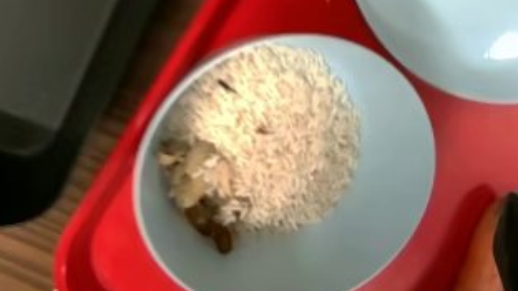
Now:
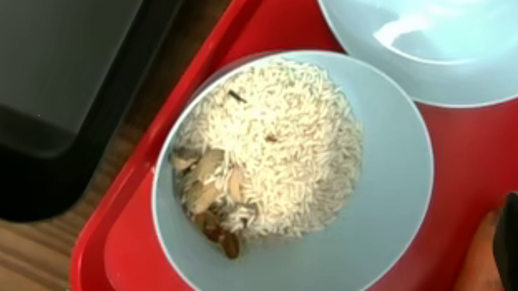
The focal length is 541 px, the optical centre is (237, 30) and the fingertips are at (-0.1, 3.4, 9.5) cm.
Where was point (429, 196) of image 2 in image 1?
[430, 190]
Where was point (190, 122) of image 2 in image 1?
[176, 112]
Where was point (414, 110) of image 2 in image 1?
[414, 99]
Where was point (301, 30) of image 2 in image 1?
[293, 14]
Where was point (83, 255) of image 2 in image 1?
[68, 253]
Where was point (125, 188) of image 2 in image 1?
[110, 183]
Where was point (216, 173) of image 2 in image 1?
[205, 166]
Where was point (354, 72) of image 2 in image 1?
[352, 57]
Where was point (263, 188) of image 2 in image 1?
[254, 182]
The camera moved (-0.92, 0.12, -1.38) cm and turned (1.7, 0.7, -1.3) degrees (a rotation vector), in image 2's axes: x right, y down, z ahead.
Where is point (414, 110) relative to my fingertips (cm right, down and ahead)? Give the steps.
Match in image 1: (414, 99)
Lens distortion: small, but the point shifts too little to triangulate reliably
Depth by eye ≈ 22.5 cm
Right of the camera = (x - centre x) × depth / focal length = (414 - 237) × 22.5 / 541 = 7.4 cm
Down from the camera = (y - centre y) × depth / focal length = (110 - 30) × 22.5 / 541 = 3.3 cm
From the fingertips = (right, down, depth) - fingertips = (7.4, 3.3, 22.5) - (-0.1, 3.4, 9.5) = (7.5, -0.1, 13.0) cm
Would the fingertips close on that exact spot? no
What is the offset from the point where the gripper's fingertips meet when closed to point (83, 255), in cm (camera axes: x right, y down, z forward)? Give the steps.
Match in image 1: (68, 253)
Lens distortion: small
Without the rotation = (68, 253) rotated by (-1.7, -0.7, 1.3) degrees = (53, 269)
Parallax in x = 53 - 83 = -30 px
Pixels from centre = 53 - 237 = -184 px
Depth = (focal length × move right - pixels from centre × move ahead) / parallax = (541 × (-0.92) - (-184) × (-1.38)) / (-30) = (-497.72 - 253.92) / (-30) = -751.64 / (-30) = 25.1 cm
Right of the camera = (x - centre x) × depth / focal length = (83 - 237) × 25.1 / 541 = -7.1 cm
Down from the camera = (y - centre y) × depth / focal length = (255 - 30) × 25.1 / 541 = 10.4 cm
From the fingertips = (right, down, depth) - fingertips = (-7.1, 10.4, 25.1) - (-0.1, 3.4, 9.5) = (-7.0, 7.0, 15.6) cm
Would the fingertips close on that exact spot? no
